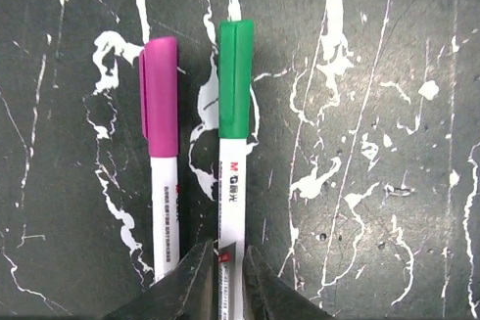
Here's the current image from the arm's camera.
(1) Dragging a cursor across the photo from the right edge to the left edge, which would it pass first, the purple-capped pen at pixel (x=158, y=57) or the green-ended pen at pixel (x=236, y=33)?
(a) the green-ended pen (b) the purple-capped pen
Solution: a
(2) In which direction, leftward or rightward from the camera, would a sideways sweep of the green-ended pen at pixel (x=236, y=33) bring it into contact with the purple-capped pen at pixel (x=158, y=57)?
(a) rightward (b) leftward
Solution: b
